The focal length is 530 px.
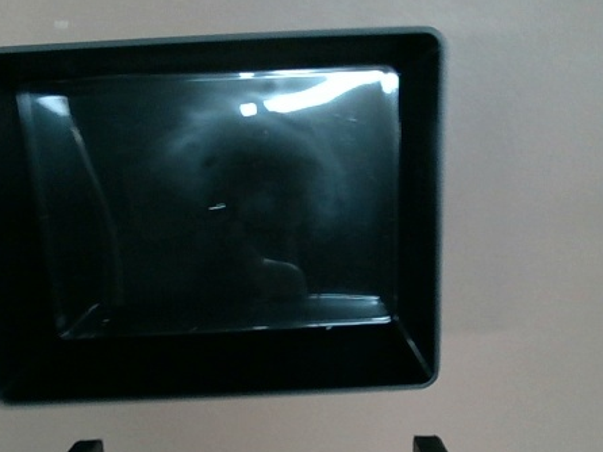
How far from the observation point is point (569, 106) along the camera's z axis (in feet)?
1.419

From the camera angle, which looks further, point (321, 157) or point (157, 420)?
point (157, 420)

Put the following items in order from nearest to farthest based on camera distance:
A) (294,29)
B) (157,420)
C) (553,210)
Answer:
(294,29) → (553,210) → (157,420)

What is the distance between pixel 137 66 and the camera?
0.395 meters

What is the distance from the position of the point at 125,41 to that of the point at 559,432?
0.500 meters

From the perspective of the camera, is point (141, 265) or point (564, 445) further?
point (564, 445)

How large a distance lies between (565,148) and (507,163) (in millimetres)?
49

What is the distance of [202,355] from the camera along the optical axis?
1.404ft

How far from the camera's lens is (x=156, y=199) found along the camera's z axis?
443mm

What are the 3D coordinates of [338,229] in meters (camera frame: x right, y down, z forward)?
(0.032, 0.003, 0.452)

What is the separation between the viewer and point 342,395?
48.1cm

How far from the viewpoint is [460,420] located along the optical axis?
1.596 ft

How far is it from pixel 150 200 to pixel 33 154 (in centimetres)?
10.3

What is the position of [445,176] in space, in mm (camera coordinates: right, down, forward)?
(120, -41, 443)

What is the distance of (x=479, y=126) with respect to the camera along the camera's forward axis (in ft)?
1.426

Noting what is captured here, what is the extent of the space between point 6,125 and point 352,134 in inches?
10.69

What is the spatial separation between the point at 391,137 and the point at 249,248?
0.497 feet

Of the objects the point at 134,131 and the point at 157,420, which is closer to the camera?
the point at 134,131

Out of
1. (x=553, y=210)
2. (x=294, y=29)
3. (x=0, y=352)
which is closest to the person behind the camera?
(x=0, y=352)

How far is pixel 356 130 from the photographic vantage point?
43.5 centimetres

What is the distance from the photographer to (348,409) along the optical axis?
1.586 ft

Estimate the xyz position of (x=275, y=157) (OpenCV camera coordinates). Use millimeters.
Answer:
(-22, -56, 438)

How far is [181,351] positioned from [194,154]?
6.48 inches
